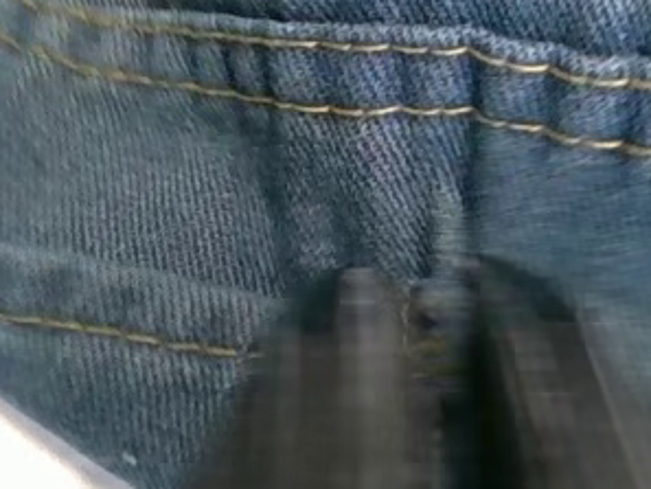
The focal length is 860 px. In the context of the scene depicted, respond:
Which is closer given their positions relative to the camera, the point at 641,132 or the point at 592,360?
the point at 592,360

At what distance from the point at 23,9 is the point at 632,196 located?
0.082m

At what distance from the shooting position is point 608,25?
0.299 feet

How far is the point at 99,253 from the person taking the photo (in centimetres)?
10.6

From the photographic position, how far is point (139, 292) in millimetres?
103

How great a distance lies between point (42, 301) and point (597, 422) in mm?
67

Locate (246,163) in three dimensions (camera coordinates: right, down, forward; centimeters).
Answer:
(-0.9, -1.0, 10.4)

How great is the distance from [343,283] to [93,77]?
0.047 meters

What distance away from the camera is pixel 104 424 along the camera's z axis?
0.102m

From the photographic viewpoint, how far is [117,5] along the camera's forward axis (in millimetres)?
110

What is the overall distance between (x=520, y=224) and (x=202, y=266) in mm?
38

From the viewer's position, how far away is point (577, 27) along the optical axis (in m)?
0.091

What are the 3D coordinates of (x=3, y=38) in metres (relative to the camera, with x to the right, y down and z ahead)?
(-0.043, -0.028, 0.116)

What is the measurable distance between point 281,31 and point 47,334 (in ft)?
0.148

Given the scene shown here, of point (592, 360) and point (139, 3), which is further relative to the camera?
point (139, 3)

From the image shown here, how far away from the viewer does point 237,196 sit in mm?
105

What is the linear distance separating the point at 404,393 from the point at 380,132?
0.037 meters

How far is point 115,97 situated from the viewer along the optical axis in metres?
0.109

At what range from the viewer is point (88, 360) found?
103 mm

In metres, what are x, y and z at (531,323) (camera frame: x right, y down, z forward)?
(0.019, 0.007, 0.080)
